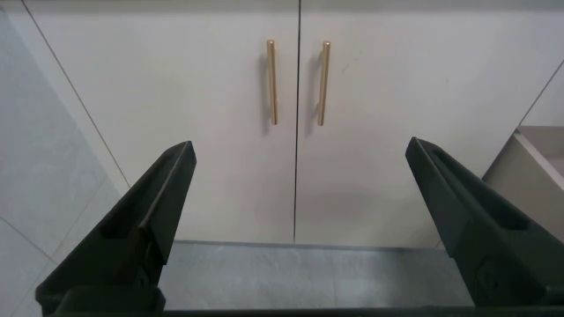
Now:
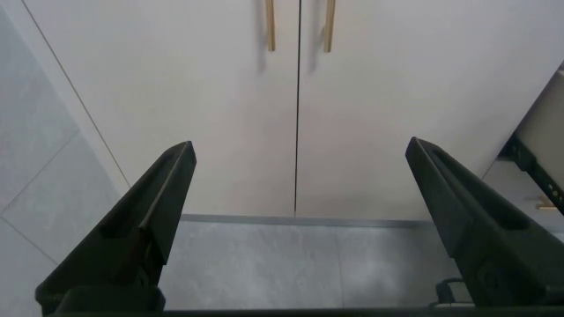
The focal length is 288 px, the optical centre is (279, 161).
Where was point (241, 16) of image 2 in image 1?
[248, 96]
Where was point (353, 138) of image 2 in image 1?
[344, 184]
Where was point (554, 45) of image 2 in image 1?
[508, 118]
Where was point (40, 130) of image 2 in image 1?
[77, 181]
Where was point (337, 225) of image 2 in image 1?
[332, 248]
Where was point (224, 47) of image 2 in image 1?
[234, 118]
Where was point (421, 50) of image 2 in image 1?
[399, 121]
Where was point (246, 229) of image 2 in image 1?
[250, 251]
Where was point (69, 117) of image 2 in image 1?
[98, 165]
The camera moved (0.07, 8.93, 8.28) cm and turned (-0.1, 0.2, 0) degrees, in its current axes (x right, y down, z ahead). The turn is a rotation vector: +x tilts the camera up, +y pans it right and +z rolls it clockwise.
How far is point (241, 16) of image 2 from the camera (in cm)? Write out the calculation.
In image 1: (248, 96)
Lens distortion: small
Without the rotation = (248, 96) rotated by (0.1, -0.2, 0) degrees = (247, 95)
Shift in y = 95 - 16 = 79 px
Pixels from centre = 95 - 161 = -66 px
Depth = (focal length × move down - pixels from centre × move ahead) / shift = (288 × 8.93 - (-66) × 8.28) / 79 = (2571.84 - (-546.48)) / 79 = 3118.32 / 79 = 39.5 cm
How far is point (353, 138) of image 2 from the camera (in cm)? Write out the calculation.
In image 1: (344, 184)
Lens distortion: small
Without the rotation = (344, 184) rotated by (0.1, -0.2, 0) degrees = (343, 183)
Shift in y = 183 - 138 = 45 px
Pixels from centre = 183 - 161 = 22 px
Depth = (focal length × move down - pixels from centre × move ahead) / shift = (288 × 8.93 - 22 × 8.28) / 45 = (2571.84 - 182.16) / 45 = 2389.68 / 45 = 53.1 cm
